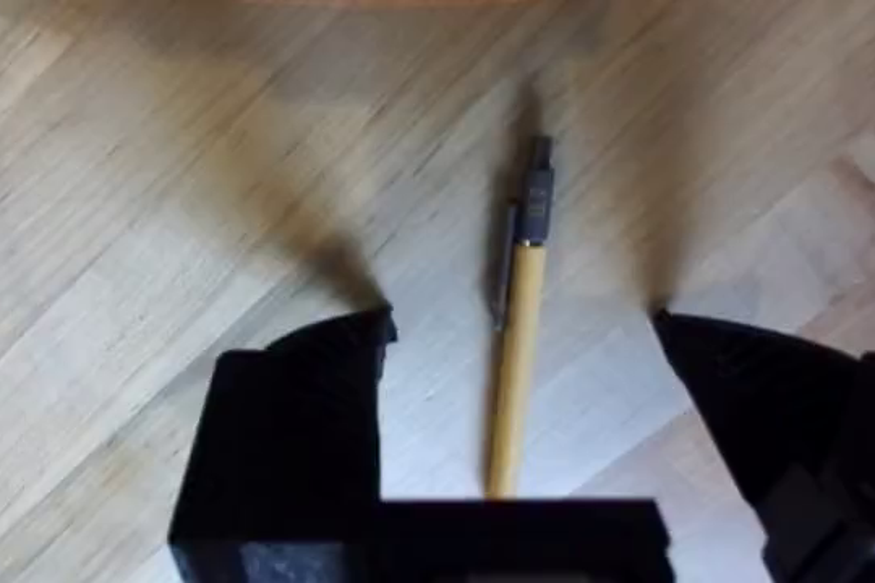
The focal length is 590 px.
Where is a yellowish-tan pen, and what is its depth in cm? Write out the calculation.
Location: (519, 300)
Edge pixels: (496, 314), (536, 319)
Apparent span = sqrt((536 - 496)^2 + (319 - 314)^2) = 40 px
True span ≈ 1.3 cm
Distance from the camera = focal length * true span / apparent span = 590 * 1.3 / 40 = 19.2 cm
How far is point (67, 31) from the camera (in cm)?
16.9
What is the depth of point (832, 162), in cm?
19.1
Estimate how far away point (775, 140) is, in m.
0.188
